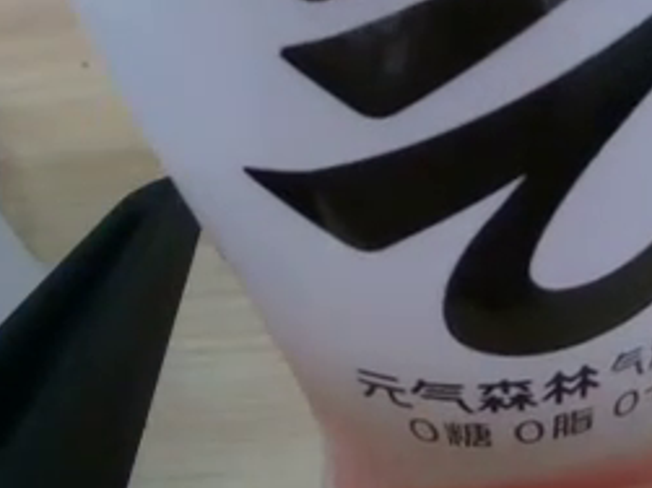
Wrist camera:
Guess how far point x=16, y=149 is from the lens.
Answer: ~336 mm.
i need the depth for point x=588, y=424
Answer: ~80 mm.
Q: distance between point x=16, y=149 and point x=588, y=424?
Answer: ~295 mm.
In this image, which is closer: point x=302, y=258 or point x=133, y=279?
Answer: Point x=302, y=258.
